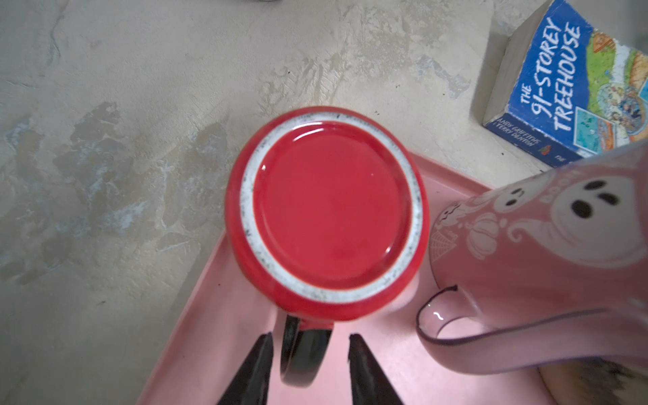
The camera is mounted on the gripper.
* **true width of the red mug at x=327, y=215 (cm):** 7
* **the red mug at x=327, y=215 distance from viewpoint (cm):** 8
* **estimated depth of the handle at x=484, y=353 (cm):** 10
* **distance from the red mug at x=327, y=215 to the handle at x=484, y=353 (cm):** 9
